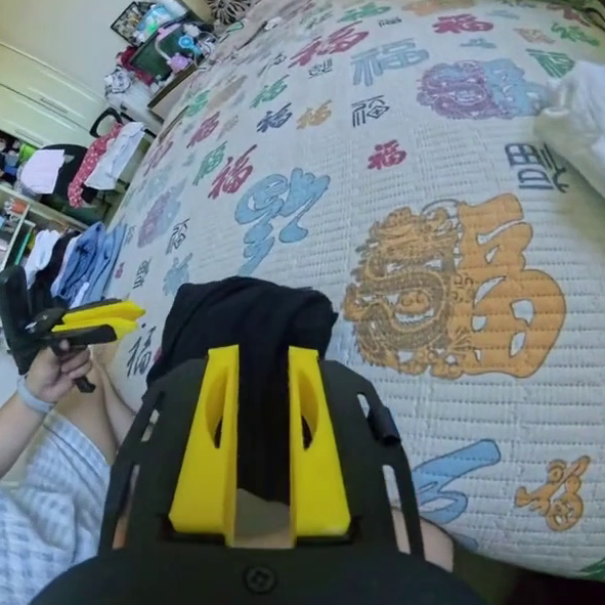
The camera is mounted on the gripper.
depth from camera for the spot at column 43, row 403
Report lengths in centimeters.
The depth is 26.7 cm.

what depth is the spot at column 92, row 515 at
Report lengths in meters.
Roughly 0.239 m from the viewpoint.

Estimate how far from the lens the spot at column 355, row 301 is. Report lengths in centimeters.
25.8 cm or so.

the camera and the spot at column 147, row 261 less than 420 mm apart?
no

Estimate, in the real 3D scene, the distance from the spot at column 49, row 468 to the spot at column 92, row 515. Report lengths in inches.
Close to 4.6 in.

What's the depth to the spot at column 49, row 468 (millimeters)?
270 mm, roughly.

